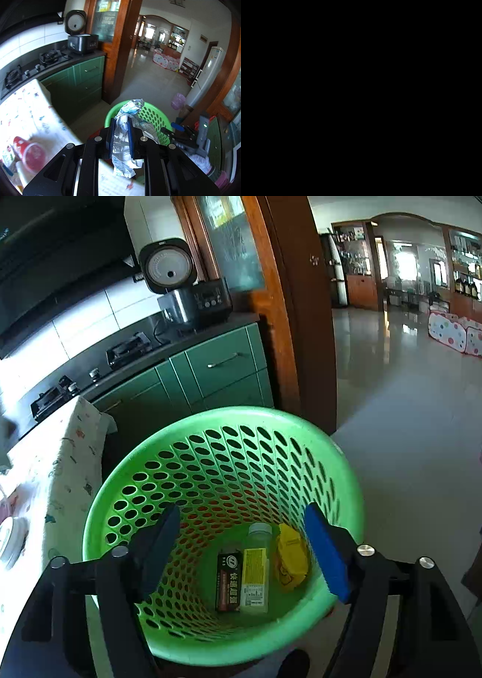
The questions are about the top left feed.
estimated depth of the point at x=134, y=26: 0.8 metres
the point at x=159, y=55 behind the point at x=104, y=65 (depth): 2.2 metres
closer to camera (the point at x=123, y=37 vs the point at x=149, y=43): the point at x=123, y=37
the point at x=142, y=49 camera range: 4.9 metres
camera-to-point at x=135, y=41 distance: 4.4 metres
